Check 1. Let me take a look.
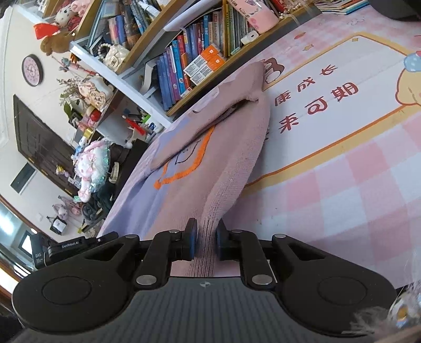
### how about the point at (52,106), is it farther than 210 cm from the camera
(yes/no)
No.

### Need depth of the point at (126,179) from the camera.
Around 82.4 cm.

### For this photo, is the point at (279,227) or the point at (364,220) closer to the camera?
The point at (364,220).

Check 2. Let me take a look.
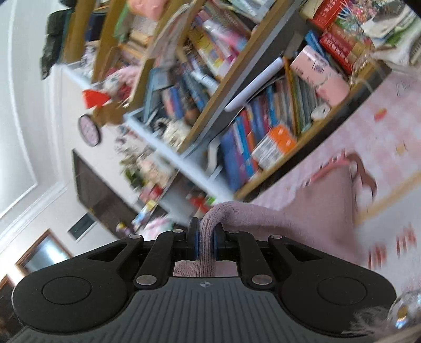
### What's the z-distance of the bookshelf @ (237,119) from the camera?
Around 66.8 cm.

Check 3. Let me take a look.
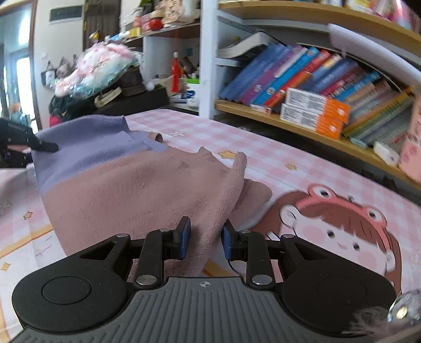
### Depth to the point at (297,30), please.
Around 41.6 cm.

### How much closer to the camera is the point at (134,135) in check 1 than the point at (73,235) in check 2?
136.2 cm.

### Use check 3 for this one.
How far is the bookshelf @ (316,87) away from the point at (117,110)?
Around 57.1 cm.

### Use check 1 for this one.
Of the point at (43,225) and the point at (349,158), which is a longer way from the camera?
The point at (43,225).

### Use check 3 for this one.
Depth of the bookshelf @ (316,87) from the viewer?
Around 38.3 cm.

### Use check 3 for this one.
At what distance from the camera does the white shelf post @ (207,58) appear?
Around 45.7 cm.

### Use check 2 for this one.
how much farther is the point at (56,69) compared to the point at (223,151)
Around 44.6 cm.

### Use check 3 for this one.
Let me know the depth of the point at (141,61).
Around 60.9 cm.

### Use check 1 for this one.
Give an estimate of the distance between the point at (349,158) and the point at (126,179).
Around 84.0 cm.

